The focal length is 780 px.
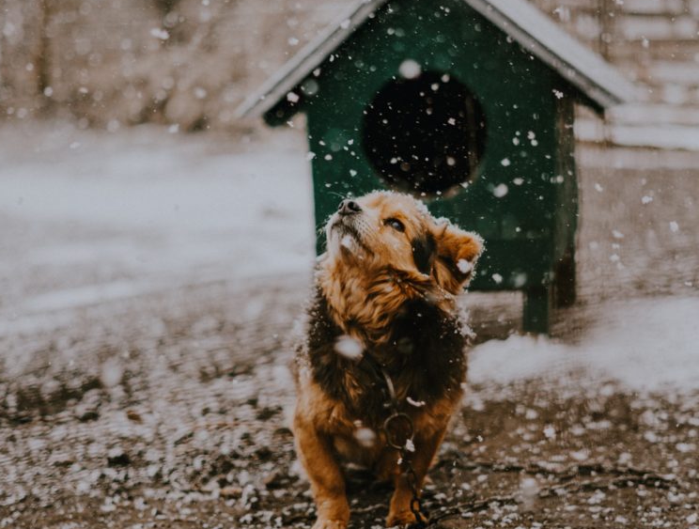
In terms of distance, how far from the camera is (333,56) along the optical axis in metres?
3.36

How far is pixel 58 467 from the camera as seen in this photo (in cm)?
313

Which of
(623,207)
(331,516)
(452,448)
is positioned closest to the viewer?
(331,516)

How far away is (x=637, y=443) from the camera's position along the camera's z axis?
315 centimetres

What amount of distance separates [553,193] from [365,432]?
1.58 metres

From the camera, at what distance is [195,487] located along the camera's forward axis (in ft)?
9.66

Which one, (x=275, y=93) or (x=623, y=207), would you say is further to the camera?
(x=623, y=207)

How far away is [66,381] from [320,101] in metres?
2.13

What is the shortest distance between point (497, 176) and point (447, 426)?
1.25 meters

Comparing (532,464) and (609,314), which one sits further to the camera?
(609,314)

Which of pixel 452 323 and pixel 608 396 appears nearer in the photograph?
pixel 452 323

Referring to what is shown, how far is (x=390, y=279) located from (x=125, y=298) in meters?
4.11

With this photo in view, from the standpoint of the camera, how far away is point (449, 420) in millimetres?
2739

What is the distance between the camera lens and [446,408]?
262 cm

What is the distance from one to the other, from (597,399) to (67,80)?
41.4 feet

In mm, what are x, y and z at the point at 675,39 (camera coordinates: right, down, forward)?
(4378, -3019, 10486)

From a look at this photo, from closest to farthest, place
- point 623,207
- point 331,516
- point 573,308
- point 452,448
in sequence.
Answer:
point 331,516 < point 452,448 < point 573,308 < point 623,207

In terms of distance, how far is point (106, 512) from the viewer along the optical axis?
2.77 m

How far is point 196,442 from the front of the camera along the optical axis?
3.36m

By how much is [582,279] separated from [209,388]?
2763 millimetres

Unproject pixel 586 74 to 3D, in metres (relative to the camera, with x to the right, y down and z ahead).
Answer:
(1.00, -0.80, 3.30)

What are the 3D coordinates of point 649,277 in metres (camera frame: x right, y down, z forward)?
(2.19, 0.10, 5.68)

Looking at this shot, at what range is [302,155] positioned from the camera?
12344 mm
